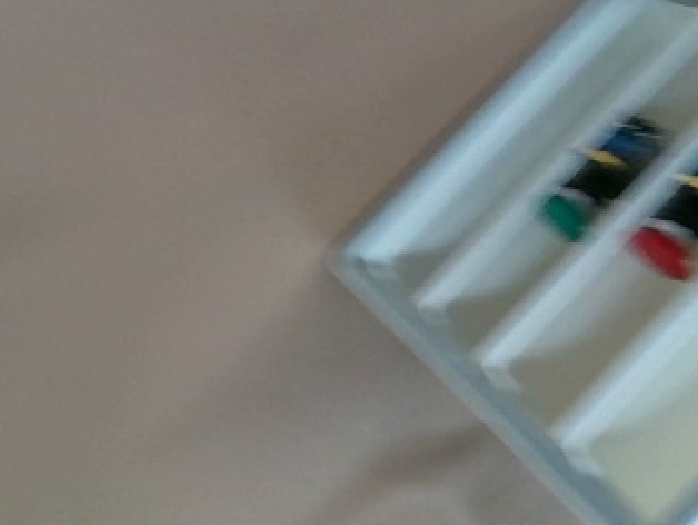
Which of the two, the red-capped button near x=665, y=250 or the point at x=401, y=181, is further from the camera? the point at x=401, y=181
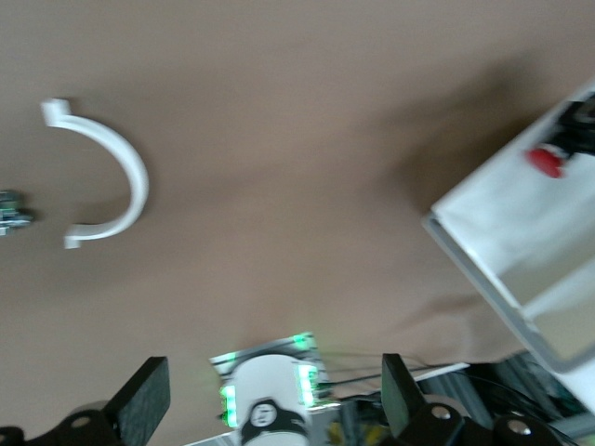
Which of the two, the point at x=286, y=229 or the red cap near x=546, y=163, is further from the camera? the point at x=286, y=229
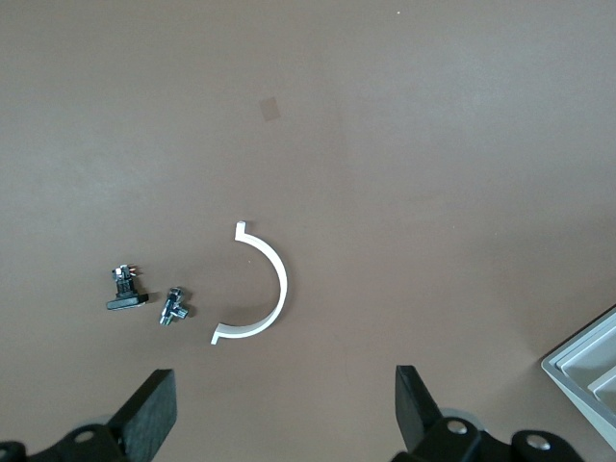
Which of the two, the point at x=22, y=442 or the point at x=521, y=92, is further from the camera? the point at x=22, y=442
